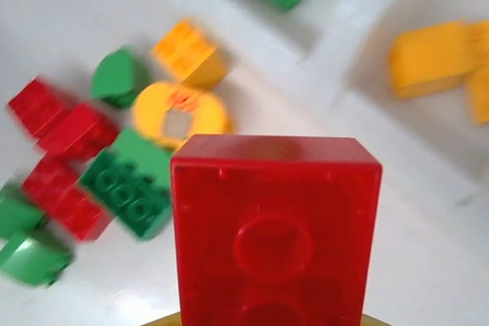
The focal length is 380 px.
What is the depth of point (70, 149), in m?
0.254
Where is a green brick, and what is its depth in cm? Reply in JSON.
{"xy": [121, 77], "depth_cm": 24.9}
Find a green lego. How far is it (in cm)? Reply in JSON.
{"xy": [10, 213], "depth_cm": 26.3}
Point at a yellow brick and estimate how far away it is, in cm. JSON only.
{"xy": [432, 59], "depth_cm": 21.8}
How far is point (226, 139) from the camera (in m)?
0.071
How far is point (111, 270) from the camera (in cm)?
27.5
